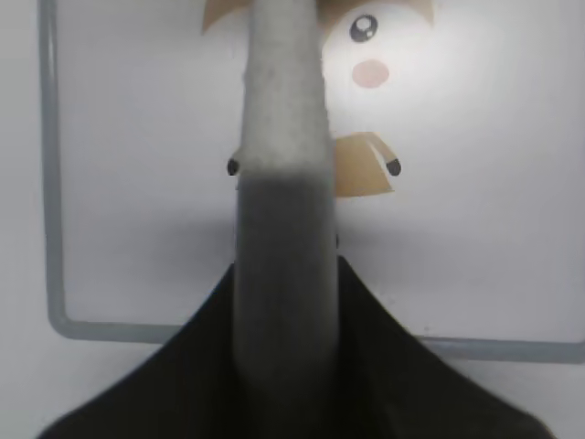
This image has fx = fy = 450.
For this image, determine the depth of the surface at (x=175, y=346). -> 81 mm.
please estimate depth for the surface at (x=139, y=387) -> 67 mm.
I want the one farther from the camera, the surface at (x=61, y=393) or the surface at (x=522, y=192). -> The surface at (x=61, y=393).
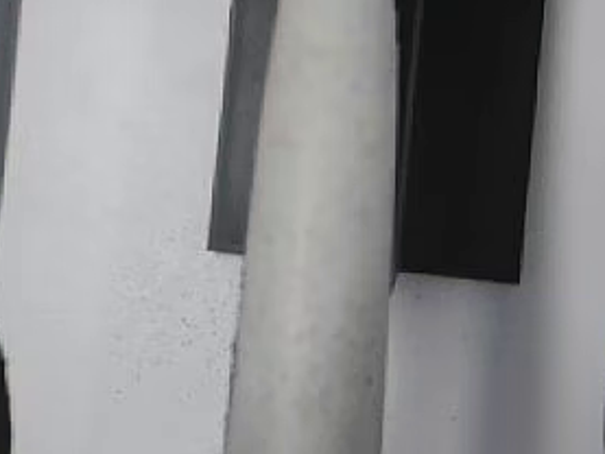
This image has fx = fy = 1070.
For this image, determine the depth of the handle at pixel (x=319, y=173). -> 128 mm.
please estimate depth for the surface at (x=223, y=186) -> 268 mm.
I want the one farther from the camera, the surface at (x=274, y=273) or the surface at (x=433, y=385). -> The surface at (x=433, y=385).
